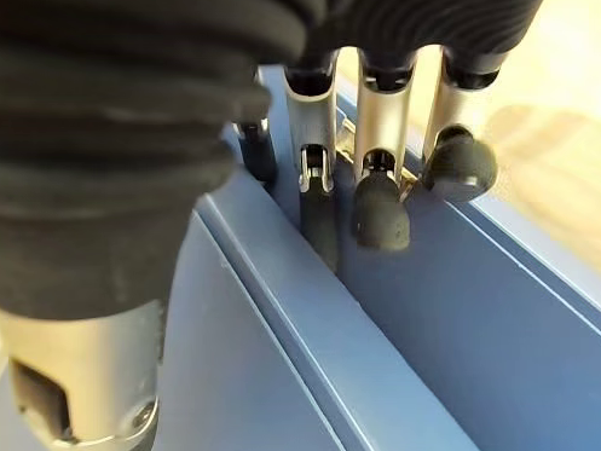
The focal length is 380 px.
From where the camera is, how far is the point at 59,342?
0.199 feet

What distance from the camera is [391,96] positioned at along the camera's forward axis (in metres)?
0.12

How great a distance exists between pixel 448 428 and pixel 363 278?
53 mm

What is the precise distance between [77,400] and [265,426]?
5.2 centimetres

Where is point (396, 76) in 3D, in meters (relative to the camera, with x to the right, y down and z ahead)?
(0.028, -0.043, 0.113)

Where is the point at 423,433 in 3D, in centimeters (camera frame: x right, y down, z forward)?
(3.3, 5.5, 9.8)

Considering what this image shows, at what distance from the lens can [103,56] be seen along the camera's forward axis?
42 millimetres

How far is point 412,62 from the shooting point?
0.366 feet

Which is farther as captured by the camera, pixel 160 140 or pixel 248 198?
pixel 248 198

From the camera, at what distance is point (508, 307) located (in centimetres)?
11.8

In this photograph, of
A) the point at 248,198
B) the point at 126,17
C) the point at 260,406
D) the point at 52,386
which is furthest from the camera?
the point at 248,198

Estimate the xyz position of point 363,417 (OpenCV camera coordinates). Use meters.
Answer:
(0.016, 0.048, 0.093)

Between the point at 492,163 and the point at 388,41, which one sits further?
the point at 492,163

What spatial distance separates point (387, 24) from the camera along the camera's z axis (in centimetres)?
7.5

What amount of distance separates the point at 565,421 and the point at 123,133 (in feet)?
0.44

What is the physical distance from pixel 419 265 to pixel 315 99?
0.07m

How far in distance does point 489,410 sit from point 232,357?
0.08 m

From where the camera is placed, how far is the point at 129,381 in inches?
2.77

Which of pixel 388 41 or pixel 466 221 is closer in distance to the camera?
pixel 388 41

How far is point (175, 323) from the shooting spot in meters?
0.13

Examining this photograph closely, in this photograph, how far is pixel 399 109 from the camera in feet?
0.39

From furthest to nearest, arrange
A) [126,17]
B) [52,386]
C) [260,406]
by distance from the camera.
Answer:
1. [260,406]
2. [52,386]
3. [126,17]

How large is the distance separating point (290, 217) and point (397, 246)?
4.6 cm
